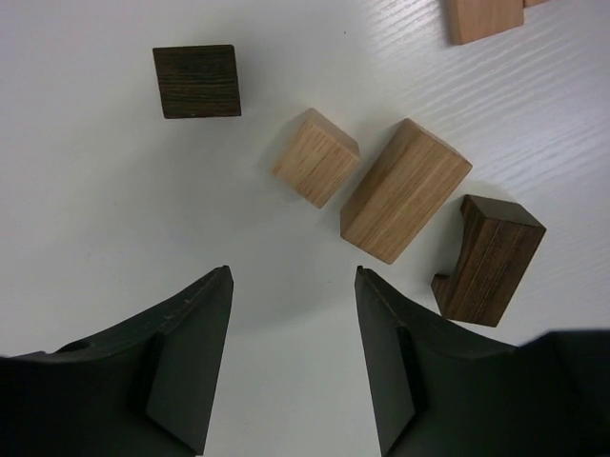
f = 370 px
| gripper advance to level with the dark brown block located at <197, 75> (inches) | 2.8 |
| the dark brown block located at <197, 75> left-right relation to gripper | left |
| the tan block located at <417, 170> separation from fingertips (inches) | 2.7 |
